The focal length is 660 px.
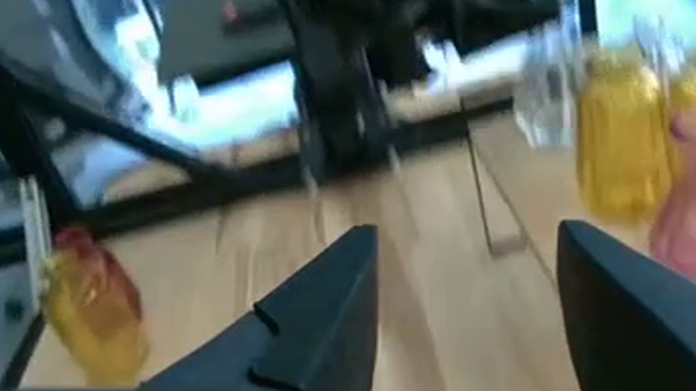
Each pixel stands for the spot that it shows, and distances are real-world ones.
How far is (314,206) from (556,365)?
372mm

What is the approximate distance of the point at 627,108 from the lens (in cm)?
38.4

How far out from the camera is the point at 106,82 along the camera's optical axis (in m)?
2.127

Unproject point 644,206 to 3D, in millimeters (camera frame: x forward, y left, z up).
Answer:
(415, -192, -8)

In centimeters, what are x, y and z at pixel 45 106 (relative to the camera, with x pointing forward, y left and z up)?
(77.0, 33.9, 10.1)

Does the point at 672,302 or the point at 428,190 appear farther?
the point at 428,190

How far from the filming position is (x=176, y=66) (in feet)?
3.865

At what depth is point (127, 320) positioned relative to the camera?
2.171 ft

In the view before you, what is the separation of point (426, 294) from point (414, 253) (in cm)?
6.3

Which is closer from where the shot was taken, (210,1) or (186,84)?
(186,84)

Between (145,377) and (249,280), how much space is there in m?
0.139

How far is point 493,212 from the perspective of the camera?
71.1cm

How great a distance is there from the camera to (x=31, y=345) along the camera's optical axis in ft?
2.436

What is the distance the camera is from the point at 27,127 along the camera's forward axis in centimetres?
78.6

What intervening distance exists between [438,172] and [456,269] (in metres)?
0.181

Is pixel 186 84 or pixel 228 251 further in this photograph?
pixel 186 84

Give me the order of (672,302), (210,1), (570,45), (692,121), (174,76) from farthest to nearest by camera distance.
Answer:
(210,1) → (174,76) → (570,45) → (692,121) → (672,302)

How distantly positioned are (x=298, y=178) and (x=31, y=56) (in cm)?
138.0

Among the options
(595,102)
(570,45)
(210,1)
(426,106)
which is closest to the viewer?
(595,102)

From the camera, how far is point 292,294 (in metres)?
0.080

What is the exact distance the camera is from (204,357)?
0.066 meters

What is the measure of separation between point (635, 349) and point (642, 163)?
0.358 m

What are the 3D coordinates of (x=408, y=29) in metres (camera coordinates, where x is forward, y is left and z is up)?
(0.457, -0.043, 0.117)
